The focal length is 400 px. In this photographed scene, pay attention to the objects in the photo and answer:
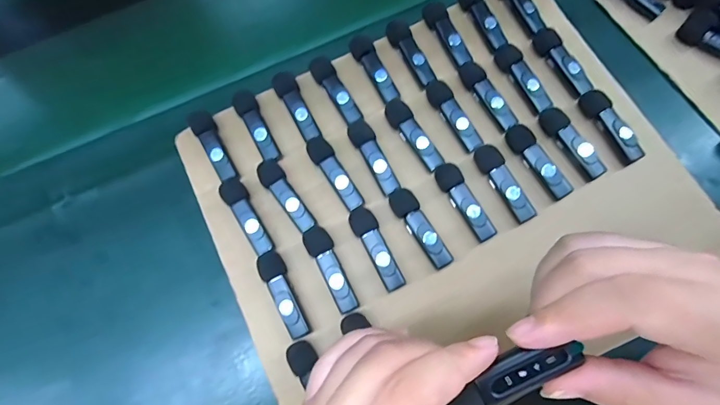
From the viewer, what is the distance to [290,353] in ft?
0.90

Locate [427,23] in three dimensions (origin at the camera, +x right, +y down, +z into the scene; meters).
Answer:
(0.058, -0.155, 0.345)

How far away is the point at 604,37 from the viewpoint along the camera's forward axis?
0.40 meters

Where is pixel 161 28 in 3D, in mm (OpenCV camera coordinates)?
(-560, -490, 1124)

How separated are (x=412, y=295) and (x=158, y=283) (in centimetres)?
22.0

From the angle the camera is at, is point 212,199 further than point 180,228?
No

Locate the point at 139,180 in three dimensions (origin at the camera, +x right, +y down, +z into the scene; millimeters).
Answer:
(-206, -21, 371)

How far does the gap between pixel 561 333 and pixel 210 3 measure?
1.27 meters

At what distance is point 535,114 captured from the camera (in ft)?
1.05

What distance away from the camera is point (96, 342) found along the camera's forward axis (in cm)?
33.8

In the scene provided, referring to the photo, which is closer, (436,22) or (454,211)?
(454,211)

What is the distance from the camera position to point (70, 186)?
1.210ft

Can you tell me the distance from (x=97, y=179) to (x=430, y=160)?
0.31 metres

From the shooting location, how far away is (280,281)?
0.28m

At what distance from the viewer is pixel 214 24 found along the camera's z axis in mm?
1191

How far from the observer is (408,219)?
296 millimetres

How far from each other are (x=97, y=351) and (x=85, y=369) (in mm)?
17

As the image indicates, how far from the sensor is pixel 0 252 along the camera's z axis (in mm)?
364

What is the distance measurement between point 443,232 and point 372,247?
0.192 feet

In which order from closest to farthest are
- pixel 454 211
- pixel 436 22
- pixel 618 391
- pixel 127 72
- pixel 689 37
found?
pixel 618 391 → pixel 454 211 → pixel 436 22 → pixel 689 37 → pixel 127 72

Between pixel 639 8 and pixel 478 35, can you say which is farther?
pixel 639 8

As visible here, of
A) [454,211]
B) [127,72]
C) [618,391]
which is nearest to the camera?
[618,391]

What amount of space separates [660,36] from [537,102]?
0.611ft
